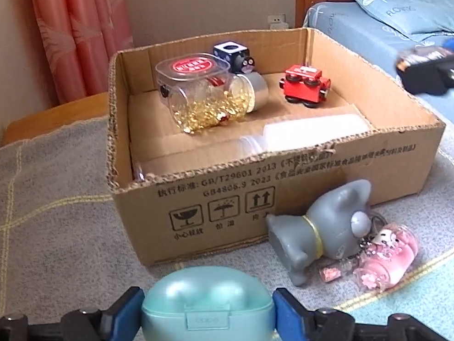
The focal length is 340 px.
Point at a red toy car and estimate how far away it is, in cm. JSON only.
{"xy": [303, 84], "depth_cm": 33.2}
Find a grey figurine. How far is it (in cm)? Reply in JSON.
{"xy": [336, 222], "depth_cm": 20.2}
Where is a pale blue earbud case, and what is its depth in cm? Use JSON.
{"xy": [209, 318], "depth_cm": 12.8}
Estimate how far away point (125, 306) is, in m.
0.119
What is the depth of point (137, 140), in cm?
31.8
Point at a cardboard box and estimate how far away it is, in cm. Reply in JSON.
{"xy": [181, 214], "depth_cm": 20.7}
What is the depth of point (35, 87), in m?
0.574
